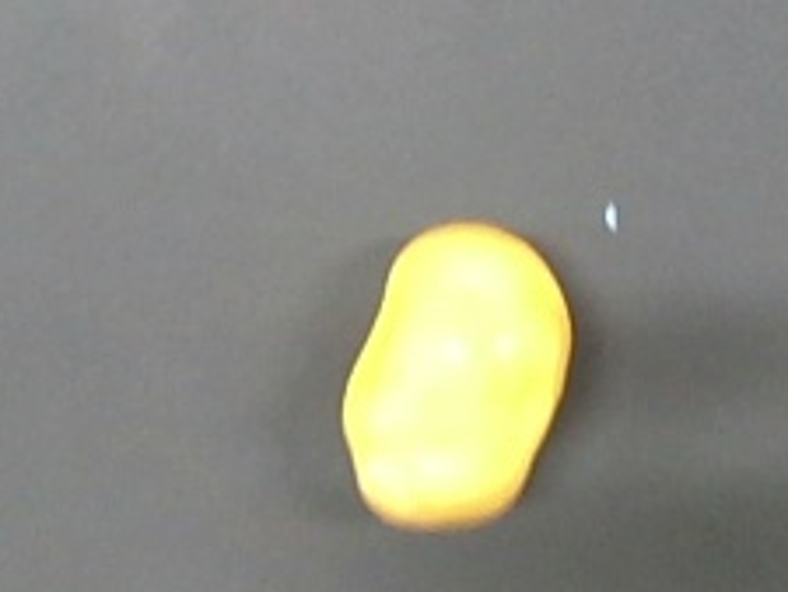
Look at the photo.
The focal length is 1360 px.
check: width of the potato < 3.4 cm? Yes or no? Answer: No
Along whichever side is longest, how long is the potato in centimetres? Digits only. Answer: 9.5
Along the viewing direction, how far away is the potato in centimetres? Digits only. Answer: 39.8
